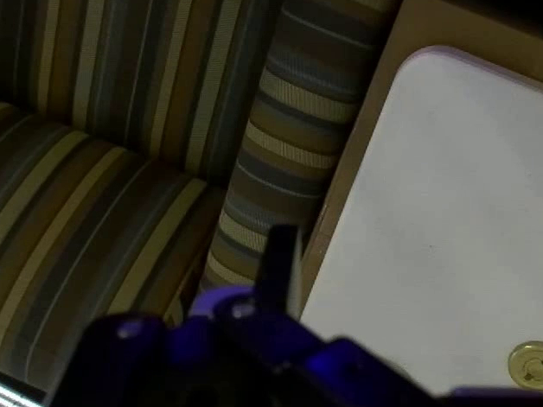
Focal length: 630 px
Prompt: how much further is the spot at pixel [28, 21] than the spot at pixel [335, 79] from the cam
(Unit: m)
Response: 0.334 m

Prompt: how much further is the spot at pixel [12, 389] than the spot at pixel [377, 256] from the cam
(Unit: m)
Response: 0.614 m

Prompt: how much further is the spot at pixel [3, 101] than the spot at pixel [474, 44] from the cam
(Unit: m)
Response: 0.461 m

Prompt: Checking: how far is the spot at pixel [394, 218] from my camera right now, in m?
Response: 0.707 m

Prompt: Compute the norm of the vector from the spot at pixel [28, 21] to the spot at pixel [12, 389]. (Unit: m)
Response: 0.728 m

Prompt: how far is the spot at pixel [335, 79] from the spot at pixel [377, 256] in real life
(Unit: m)
Response: 0.211 m

